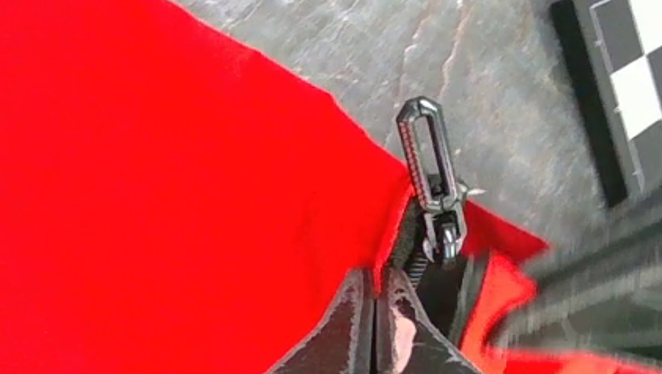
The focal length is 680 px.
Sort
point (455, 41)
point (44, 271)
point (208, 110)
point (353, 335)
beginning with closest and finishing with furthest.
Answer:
1. point (353, 335)
2. point (44, 271)
3. point (208, 110)
4. point (455, 41)

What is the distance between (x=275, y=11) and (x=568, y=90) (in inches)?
6.81

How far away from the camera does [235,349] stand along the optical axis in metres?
0.237

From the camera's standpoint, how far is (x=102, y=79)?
0.216m

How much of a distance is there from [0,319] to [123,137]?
6.4 centimetres

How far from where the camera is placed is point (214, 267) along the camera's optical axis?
23.4 cm

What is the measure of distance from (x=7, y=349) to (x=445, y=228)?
5.33 inches

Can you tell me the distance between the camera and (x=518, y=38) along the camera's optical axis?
0.328 meters

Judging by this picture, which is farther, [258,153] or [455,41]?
[455,41]

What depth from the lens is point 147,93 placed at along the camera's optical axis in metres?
0.223

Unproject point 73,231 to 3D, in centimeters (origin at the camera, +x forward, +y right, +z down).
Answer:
(21.0, -7.7, 1.4)

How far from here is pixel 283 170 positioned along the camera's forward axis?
248 millimetres

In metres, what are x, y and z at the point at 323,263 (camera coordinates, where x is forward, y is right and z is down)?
(0.254, -0.003, 0.028)

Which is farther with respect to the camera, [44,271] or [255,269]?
[255,269]

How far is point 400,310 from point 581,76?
0.879 ft

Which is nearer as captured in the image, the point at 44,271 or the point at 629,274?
the point at 629,274

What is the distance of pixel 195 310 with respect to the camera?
23.1cm

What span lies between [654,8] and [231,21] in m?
0.248

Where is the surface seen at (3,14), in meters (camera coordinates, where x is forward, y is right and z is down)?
(0.202, -0.093, -0.049)

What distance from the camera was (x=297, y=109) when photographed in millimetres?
251

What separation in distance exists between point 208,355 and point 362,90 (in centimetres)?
11.8

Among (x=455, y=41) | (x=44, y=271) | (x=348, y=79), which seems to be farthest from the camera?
(x=455, y=41)

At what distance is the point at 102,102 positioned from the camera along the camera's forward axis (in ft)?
0.708
